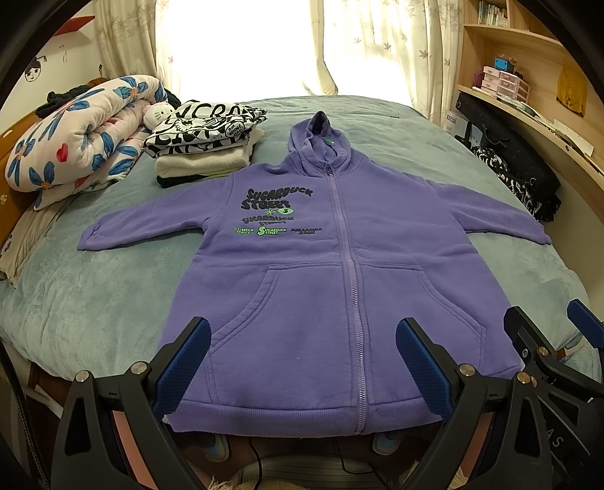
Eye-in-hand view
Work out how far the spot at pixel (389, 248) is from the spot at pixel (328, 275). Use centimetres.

They're about 12.0 centimetres apart.

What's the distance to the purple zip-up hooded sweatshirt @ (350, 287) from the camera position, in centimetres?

Depth: 27.6 centimetres.

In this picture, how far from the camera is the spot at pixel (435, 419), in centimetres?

Close to 16.8 centimetres.

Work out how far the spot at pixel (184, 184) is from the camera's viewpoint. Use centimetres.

Approximately 53.9 centimetres.

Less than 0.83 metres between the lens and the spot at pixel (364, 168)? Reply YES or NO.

YES

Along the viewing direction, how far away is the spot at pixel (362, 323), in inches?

The depth is 9.4 inches.

